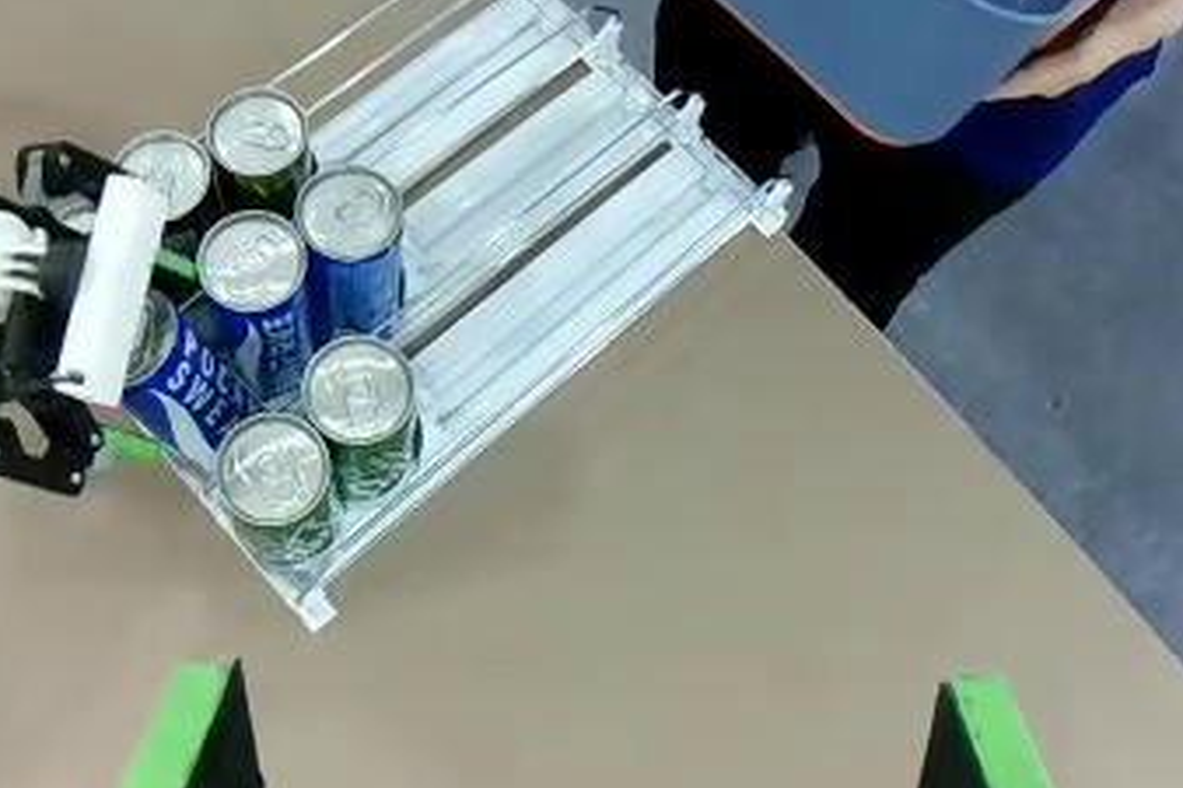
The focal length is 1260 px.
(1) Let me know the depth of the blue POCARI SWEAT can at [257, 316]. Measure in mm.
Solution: That's 572mm.
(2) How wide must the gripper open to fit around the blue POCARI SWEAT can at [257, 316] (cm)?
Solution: It measures about 5.2cm.
